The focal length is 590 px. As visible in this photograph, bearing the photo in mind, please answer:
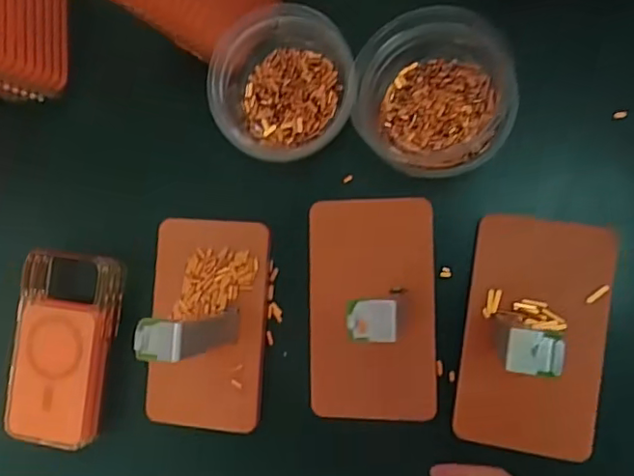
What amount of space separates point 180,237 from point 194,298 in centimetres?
5.4

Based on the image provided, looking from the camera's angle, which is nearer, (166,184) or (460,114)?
(460,114)

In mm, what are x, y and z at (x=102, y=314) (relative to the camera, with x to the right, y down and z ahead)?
(-181, 64, 496)

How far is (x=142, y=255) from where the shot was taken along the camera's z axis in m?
0.562

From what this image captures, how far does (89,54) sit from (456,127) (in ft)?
1.112

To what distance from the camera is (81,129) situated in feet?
1.786

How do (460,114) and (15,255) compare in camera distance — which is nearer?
(460,114)

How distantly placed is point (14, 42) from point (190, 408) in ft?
1.124

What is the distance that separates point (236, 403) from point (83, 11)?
37.2 cm

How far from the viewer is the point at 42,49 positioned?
0.514 metres

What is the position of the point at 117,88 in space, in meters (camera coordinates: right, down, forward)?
(-0.187, -0.140, 0.548)

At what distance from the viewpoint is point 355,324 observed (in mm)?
358

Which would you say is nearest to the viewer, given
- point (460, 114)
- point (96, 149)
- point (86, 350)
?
point (460, 114)

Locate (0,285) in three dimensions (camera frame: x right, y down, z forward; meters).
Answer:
(-0.275, 0.041, 0.512)

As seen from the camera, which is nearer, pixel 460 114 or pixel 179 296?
pixel 460 114

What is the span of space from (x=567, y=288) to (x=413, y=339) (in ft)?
0.395

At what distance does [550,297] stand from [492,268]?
0.154ft

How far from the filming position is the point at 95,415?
0.503 metres

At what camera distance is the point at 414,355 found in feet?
1.499

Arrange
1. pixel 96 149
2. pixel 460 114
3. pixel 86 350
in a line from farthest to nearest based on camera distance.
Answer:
pixel 96 149 > pixel 86 350 > pixel 460 114

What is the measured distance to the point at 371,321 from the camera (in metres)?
0.357

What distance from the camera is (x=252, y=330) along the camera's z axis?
486mm

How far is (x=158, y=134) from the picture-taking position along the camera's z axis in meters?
0.564
